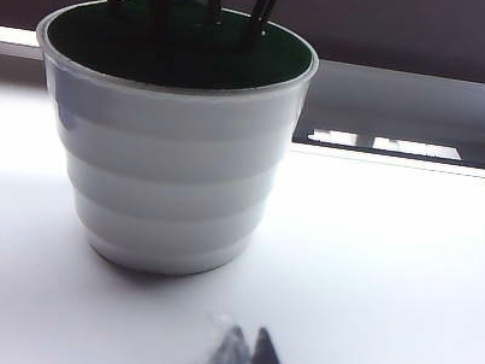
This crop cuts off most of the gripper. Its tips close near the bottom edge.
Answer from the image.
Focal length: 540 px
how far sideways is the plant pot near <176, 159> from the tool tip
[meters] Reply in plain English.
Centering the tool tip on the plant pot near <176, 159> calls for a sideways translation of 0.058 m to the left.
How far is it, along the gripper's heading, from the fingertips to the plant pot near <176, 159> in meters? Reply in plain English.
Measured along the approach axis, the fingertips are short of the plant pot near <176, 159> by 0.178 m.
